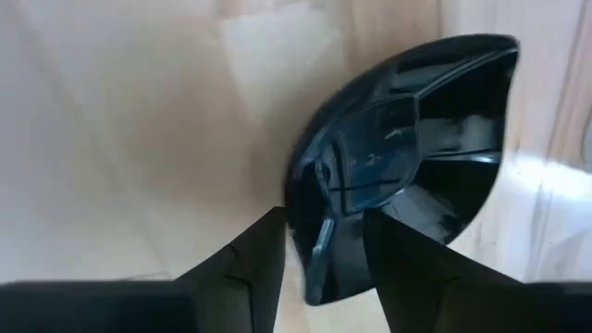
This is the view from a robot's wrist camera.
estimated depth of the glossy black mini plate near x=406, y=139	4.2 in.
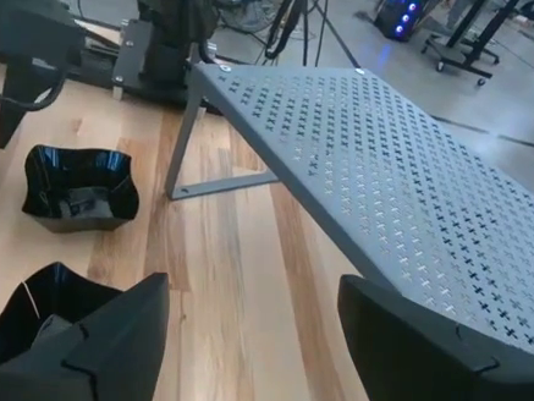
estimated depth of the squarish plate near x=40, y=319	10.7 in.
